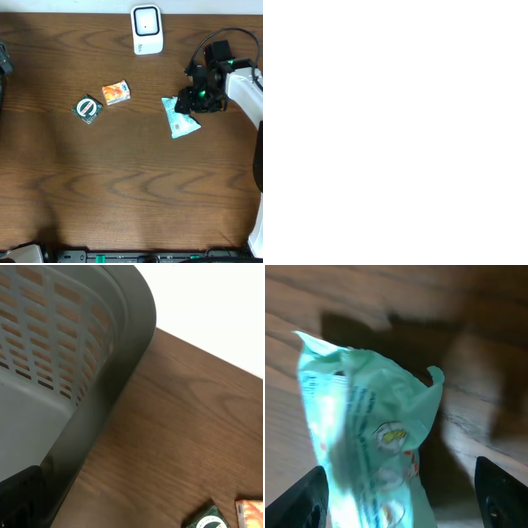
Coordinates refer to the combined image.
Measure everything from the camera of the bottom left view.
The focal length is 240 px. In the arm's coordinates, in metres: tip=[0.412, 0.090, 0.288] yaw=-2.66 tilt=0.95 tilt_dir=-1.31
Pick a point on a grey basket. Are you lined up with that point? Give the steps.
Grey basket: pixel (102, 375)
Spot straight below the gripper: (95, 505)
Error right in the picture ≈ -0.024 m (measured in the arm's xy plane; from this camera angle, the point appears right of the landing spot)
Error up in the picture ≈ 0.061 m
Picture right, in the arm's axes = (cos(yaw), sin(yaw)) = (cos(-2.66), sin(-2.66)) = (-0.886, -0.463)
Picture up, in the arm's axes = (-sin(yaw), cos(yaw)) = (0.463, -0.886)
Move = error right × picture right + error up × picture up = -0.024 × (-0.886, -0.463) + 0.061 × (0.463, -0.886) = (0.050, -0.043) m
Goal = tip + move = (0.412, 0.090) + (0.050, -0.043) = (0.462, 0.047) m
Length of the move = √(0.050² + (-0.043)²) = 0.066 m
Lined up (within 0.02 m)? 0.066 ≥ 0.02, so no
